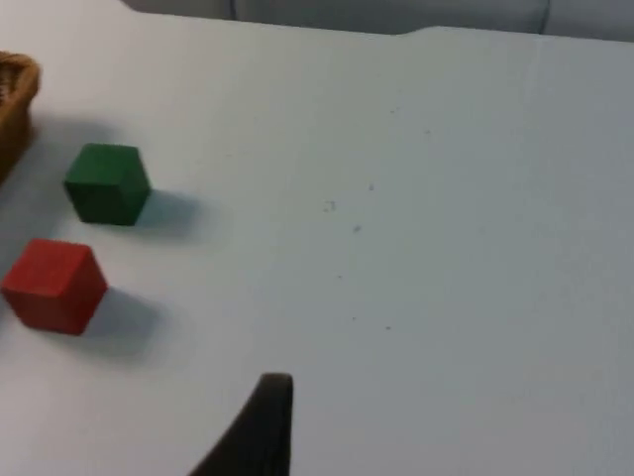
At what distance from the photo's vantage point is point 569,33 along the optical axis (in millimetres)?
740

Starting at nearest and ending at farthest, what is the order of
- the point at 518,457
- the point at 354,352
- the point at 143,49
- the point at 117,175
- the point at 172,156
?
the point at 518,457
the point at 354,352
the point at 117,175
the point at 172,156
the point at 143,49

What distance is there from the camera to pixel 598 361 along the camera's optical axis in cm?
43.2

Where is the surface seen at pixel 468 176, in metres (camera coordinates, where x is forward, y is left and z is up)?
(0.561, -0.141, 0.074)

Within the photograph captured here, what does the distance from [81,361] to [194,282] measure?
103 mm

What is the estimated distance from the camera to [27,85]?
22.40 inches

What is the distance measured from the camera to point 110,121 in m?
0.636

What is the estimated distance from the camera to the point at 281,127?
620mm

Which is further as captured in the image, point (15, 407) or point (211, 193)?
point (211, 193)

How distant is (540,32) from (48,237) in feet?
2.021

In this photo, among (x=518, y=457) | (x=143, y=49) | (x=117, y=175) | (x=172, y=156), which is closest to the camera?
(x=518, y=457)

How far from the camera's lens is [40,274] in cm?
44.2

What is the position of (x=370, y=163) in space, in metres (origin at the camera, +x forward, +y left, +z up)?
(0.579, -0.053, 0.089)

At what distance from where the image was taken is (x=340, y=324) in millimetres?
460

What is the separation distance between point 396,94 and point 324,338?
1.034ft

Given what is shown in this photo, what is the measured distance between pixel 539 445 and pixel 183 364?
0.821 ft

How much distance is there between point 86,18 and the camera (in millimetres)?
778

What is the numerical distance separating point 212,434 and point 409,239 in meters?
0.227

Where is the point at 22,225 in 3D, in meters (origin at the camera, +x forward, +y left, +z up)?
(0.543, 0.261, 0.027)

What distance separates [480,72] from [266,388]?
631mm

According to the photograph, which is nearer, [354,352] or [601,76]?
[354,352]

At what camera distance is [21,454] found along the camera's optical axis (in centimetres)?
40.5

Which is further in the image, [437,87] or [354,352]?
[437,87]
